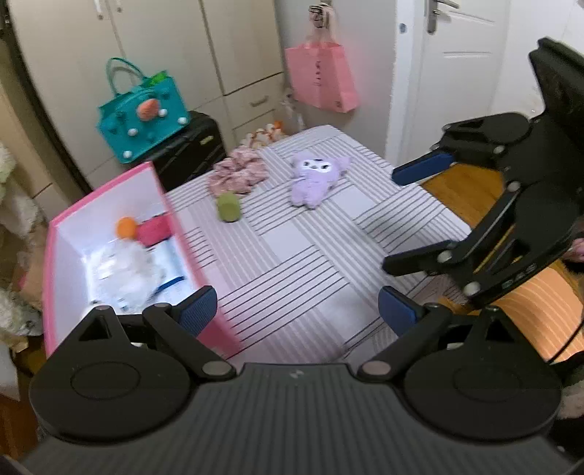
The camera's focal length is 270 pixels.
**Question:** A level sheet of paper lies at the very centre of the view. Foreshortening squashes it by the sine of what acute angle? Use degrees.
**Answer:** 52 degrees

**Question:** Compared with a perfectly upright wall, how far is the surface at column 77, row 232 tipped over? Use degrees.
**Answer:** 0 degrees

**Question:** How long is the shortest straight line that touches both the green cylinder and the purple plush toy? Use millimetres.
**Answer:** 78 mm

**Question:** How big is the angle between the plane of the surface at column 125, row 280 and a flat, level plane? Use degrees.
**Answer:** 34 degrees

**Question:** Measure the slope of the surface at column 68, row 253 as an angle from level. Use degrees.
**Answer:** 89 degrees

